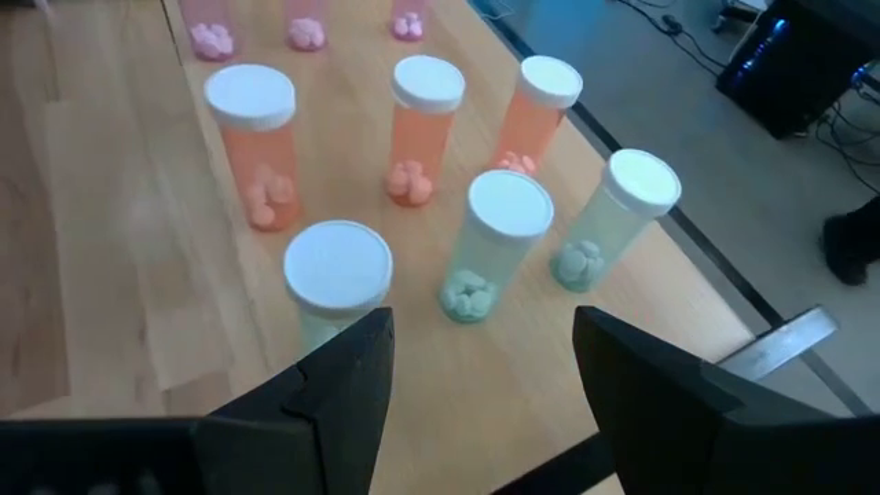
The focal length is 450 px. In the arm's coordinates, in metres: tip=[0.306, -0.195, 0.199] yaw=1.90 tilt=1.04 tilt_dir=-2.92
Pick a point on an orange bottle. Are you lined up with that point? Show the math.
Orange bottle: at (249, 90)
Where the gripper would land, going straight down: (445, 406)
Error right in the image: about -0.076 m
Error up in the image: about 0.072 m
Image right, in the arm's axes = (cos(yaw), sin(yaw)) = (cos(1.90), sin(1.90)) = (-0.323, 0.946)
Image up, in the arm's axes = (-sin(yaw), cos(yaw)) = (-0.946, -0.323)
Move = error right * image right + error up * image up = -0.076 * (-0.323, 0.946) + 0.072 * (-0.946, -0.323) = (-0.044, -0.095) m
Goal = tip + move = (0.306, -0.195) + (-0.044, -0.095) = (0.262, -0.290) m
Distance to move = sqrt((-0.044)^2 + (-0.095)^2) = 0.105 m
Lined up (within 0.02 m)? 0.105 >= 0.02, so no
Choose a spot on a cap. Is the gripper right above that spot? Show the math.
Cap: at (552, 81)
Where the gripper would land, going straight down: (445, 406)
Error right in the image: about 0.031 m
Error up in the image: about 0.111 m
Image right, in the arm's axes = (cos(yaw), sin(yaw)) = (cos(1.90), sin(1.90)) = (-0.323, 0.946)
Image up, in the arm's axes = (-sin(yaw), cos(yaw)) = (-0.946, -0.323)
Move = error right * image right + error up * image up = 0.031 * (-0.323, 0.946) + 0.111 * (-0.946, -0.323) = (-0.115, -0.007) m
Goal = tip + move = (0.306, -0.195) + (-0.115, -0.007) = (0.191, -0.202) m
Distance to move = sqrt((-0.115)^2 + (-0.007)^2) = 0.115 m
Lined up (within 0.02 m)? 0.115 >= 0.02, so no
